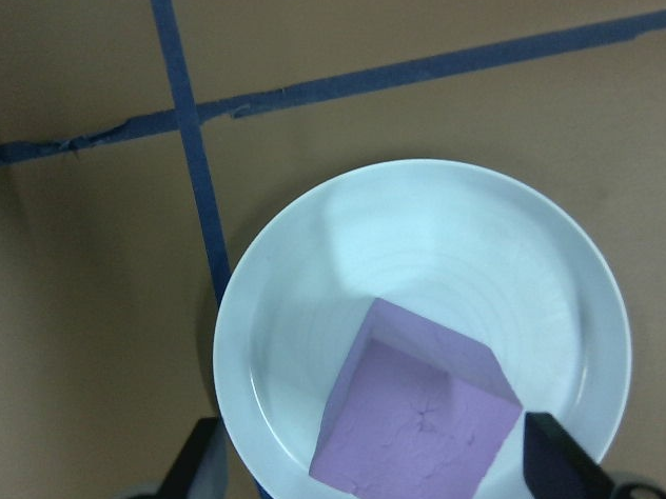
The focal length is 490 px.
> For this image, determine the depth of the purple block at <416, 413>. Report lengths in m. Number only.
0.171
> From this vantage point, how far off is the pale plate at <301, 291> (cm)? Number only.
23.2
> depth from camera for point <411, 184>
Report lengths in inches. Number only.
8.6
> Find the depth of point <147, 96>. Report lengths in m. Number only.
0.233
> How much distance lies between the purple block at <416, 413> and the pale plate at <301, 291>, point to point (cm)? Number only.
8.5
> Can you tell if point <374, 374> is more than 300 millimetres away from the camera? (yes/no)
no
